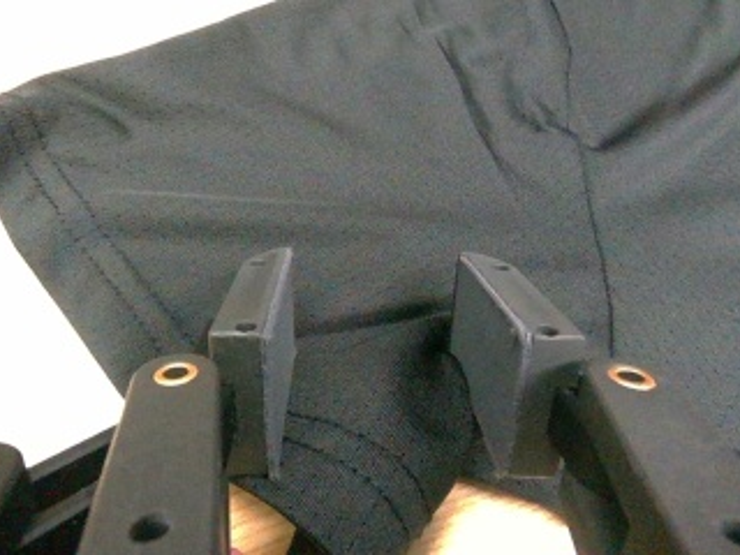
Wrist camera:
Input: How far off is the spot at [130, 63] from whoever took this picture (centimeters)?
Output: Its depth is about 13.6 cm.
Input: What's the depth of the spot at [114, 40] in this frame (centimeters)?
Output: The depth is 14.9 cm.
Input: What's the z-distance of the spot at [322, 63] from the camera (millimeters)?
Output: Around 154 mm.
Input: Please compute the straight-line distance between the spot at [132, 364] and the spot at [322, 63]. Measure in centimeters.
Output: They're about 11.0 cm apart.
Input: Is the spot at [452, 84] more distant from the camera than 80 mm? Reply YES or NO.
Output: YES
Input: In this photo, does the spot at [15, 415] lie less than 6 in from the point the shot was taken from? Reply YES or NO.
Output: YES
